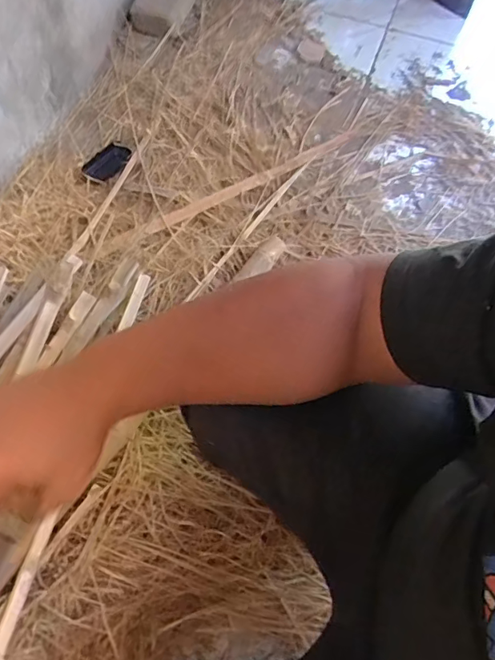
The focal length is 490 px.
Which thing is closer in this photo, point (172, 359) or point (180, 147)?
point (172, 359)

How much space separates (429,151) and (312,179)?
0.26m

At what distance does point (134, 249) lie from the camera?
88.6 cm

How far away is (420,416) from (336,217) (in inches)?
24.39

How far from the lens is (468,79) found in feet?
3.51

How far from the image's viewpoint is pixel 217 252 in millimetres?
916

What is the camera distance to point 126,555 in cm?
66.2

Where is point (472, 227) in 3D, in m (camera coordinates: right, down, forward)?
(0.445, -0.202, 0.975)

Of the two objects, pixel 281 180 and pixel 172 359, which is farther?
pixel 281 180

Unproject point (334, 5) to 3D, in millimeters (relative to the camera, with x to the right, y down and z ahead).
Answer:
(197, -738, 1121)

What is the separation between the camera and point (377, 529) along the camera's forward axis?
467mm

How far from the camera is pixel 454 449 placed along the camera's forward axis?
0.43 m

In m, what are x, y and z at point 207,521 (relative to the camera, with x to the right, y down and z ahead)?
(-0.057, 0.277, 0.714)

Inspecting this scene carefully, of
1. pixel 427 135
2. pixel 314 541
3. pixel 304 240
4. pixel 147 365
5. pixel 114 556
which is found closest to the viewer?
pixel 147 365

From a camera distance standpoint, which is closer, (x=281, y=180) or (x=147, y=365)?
(x=147, y=365)

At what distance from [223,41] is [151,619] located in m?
1.16

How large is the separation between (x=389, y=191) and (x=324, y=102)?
0.30 meters

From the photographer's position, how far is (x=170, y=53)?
111.9cm

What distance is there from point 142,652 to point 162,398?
1.783 feet

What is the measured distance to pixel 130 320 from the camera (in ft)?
2.49

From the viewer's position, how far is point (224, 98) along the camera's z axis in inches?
41.51

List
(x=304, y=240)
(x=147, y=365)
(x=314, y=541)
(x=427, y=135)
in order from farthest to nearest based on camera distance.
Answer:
(x=427, y=135) → (x=304, y=240) → (x=314, y=541) → (x=147, y=365)

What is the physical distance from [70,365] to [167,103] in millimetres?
876
